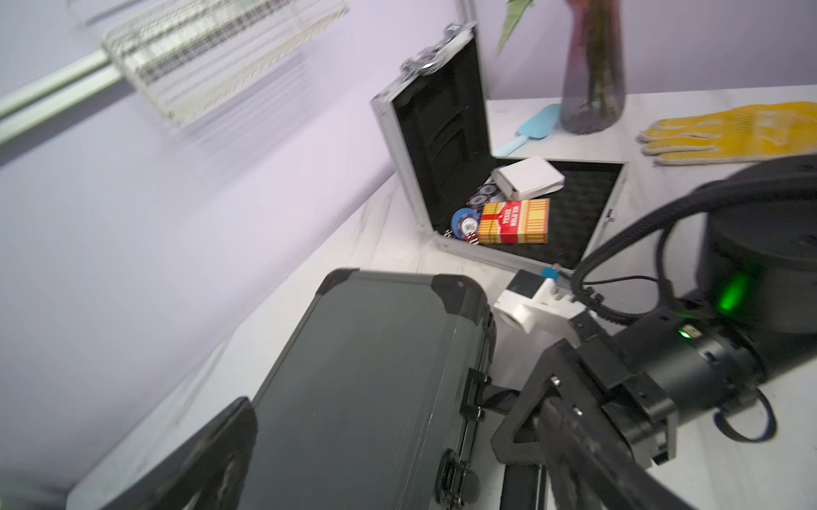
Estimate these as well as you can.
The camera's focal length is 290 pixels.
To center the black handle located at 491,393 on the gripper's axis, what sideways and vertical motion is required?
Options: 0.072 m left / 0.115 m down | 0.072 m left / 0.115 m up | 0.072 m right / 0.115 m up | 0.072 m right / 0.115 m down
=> 0.072 m right / 0.115 m down
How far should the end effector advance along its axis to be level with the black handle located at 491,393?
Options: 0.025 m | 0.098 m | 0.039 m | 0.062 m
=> 0.098 m
